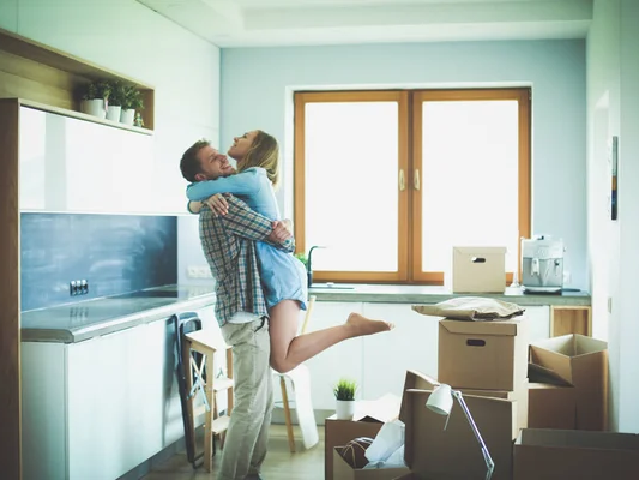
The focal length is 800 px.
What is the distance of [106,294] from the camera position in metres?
4.63

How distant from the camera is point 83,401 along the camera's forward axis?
131 inches

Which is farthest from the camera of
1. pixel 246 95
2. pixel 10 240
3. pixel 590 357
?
pixel 246 95

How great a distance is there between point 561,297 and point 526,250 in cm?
36

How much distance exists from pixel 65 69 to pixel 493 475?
9.41ft

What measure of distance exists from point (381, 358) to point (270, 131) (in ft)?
5.84

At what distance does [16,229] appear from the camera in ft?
10.4

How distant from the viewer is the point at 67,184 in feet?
11.7

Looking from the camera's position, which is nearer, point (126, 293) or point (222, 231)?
point (222, 231)

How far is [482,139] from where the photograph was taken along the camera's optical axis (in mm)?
5656

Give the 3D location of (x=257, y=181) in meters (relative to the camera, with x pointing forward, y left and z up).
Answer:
(3.54, 0.27, 0.26)

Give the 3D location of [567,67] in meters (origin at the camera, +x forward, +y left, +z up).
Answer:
(5.40, -1.66, 1.15)

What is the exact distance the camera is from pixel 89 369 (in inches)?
133

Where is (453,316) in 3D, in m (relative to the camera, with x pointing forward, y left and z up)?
(3.06, -0.51, -0.29)

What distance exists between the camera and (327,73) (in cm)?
563

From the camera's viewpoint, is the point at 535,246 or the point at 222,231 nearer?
the point at 222,231

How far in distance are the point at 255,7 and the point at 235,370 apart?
8.25ft

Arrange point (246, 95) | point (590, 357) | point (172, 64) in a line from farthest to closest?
point (246, 95), point (172, 64), point (590, 357)

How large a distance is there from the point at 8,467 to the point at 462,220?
350 centimetres

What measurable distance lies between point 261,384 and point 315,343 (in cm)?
36

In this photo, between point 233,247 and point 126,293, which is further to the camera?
point 126,293

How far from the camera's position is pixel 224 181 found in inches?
138

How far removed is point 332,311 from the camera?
5162 mm
